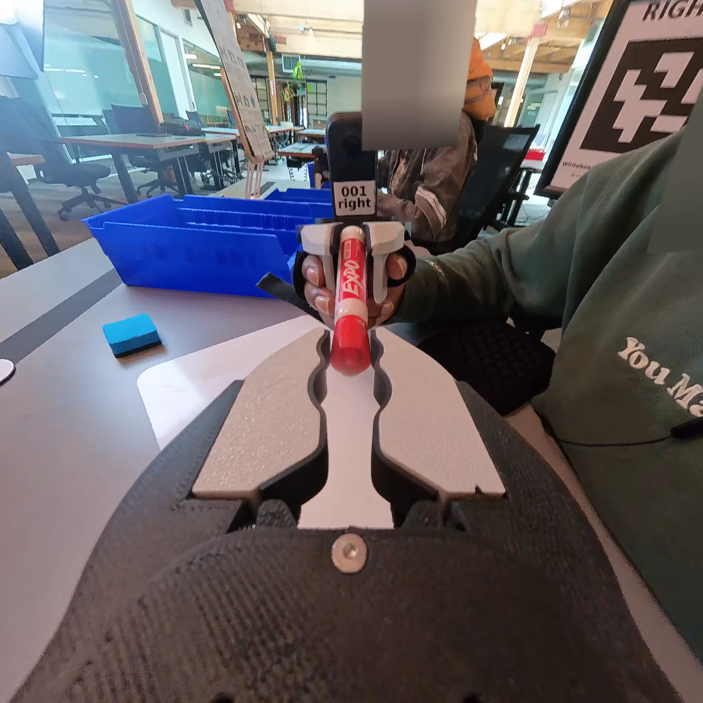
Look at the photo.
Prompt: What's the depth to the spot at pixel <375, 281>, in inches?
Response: 8 in.

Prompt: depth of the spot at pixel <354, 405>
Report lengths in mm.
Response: 301 mm.

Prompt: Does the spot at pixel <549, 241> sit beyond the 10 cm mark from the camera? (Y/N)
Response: Y.

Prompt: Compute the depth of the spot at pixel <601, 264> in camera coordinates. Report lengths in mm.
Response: 302 mm.

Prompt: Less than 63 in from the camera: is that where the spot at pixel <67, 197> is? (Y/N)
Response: N.

